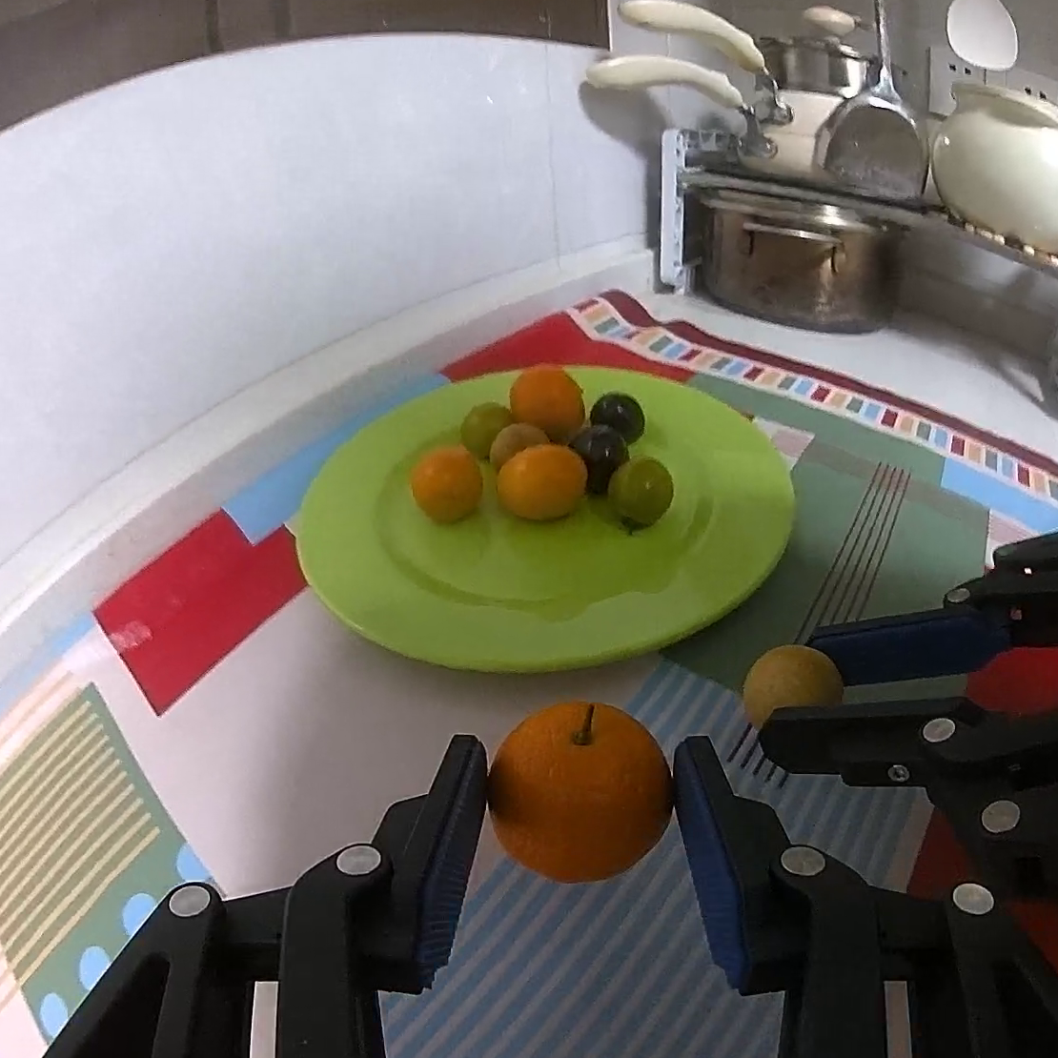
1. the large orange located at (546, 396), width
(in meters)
Around 0.039 meters, I'd say.
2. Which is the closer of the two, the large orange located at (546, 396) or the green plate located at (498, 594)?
Closer: the green plate
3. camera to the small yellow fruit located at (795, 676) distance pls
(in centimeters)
14.0 centimeters.
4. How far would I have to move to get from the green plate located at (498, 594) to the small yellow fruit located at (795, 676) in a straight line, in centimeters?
That's roughly 11.8 centimeters.
